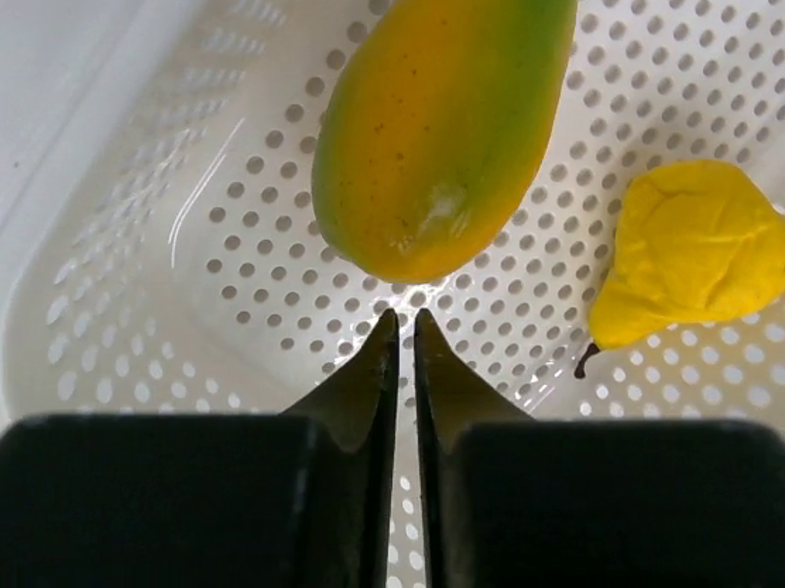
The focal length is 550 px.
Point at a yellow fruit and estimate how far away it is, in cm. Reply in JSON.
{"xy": [436, 129], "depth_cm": 14.2}
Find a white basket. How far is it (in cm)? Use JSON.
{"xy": [182, 285], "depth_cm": 21.2}
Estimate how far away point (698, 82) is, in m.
0.22
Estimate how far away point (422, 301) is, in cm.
23.5
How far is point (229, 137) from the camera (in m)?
0.20
